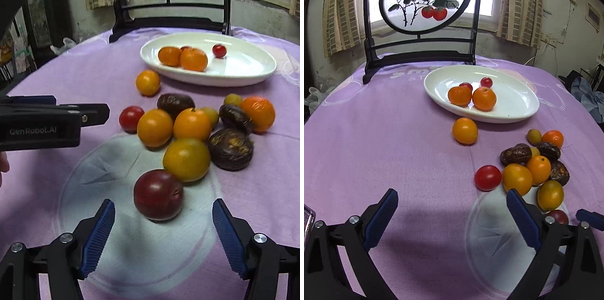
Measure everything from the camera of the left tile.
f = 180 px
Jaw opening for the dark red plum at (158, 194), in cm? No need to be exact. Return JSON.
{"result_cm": 4}

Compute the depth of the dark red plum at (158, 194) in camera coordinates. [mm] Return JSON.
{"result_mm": 126}

